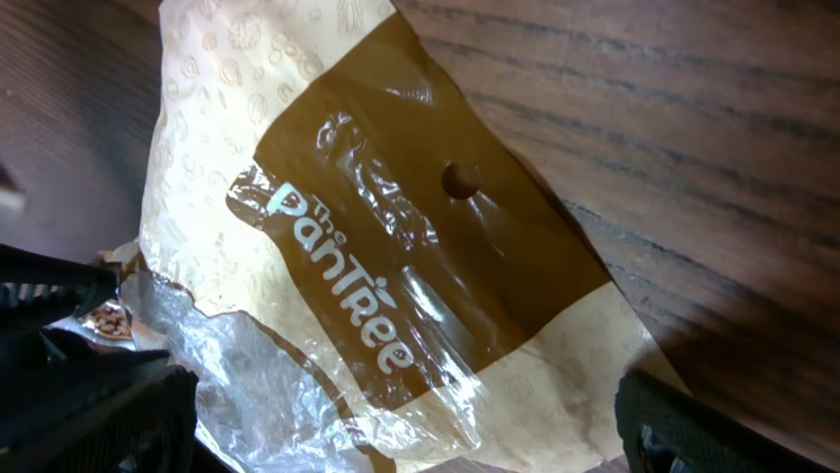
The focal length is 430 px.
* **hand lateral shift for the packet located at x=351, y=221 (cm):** left: 1.5
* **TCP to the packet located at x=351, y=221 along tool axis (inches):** 0.9
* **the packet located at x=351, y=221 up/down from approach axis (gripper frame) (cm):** up: 3.2
